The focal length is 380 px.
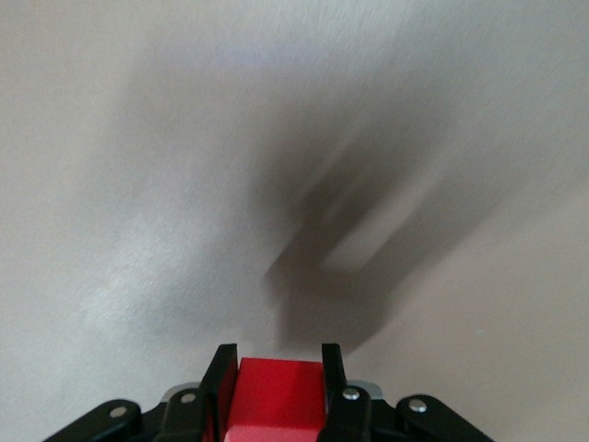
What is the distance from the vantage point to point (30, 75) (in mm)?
145

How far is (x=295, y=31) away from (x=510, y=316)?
157mm

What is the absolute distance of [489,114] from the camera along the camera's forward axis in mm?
140

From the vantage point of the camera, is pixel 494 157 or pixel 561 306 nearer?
pixel 494 157

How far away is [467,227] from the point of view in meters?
0.16

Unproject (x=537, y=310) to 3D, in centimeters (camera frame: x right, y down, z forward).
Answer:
(11.4, 4.2, 17.2)

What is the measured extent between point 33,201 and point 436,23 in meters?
0.18

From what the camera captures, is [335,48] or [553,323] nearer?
[335,48]

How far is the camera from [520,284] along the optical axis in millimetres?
167

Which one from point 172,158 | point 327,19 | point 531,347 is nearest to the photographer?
point 327,19

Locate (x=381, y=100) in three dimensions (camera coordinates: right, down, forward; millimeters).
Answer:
(33, -45, 141)

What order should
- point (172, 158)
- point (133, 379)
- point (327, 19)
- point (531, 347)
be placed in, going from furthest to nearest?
point (133, 379) → point (531, 347) → point (172, 158) → point (327, 19)

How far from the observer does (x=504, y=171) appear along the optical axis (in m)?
0.15

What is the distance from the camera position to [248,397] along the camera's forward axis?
0.14 meters

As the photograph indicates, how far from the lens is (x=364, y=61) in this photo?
0.446 ft

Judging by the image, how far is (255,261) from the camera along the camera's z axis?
0.562 feet

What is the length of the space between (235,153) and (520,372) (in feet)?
0.58

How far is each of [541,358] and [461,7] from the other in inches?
6.54

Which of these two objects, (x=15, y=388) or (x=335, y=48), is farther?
(x=15, y=388)

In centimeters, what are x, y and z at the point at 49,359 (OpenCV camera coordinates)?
(-13.1, 7.4, 20.3)

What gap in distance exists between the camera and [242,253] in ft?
0.56

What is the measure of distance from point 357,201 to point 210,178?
62 mm

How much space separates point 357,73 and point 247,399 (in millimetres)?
125
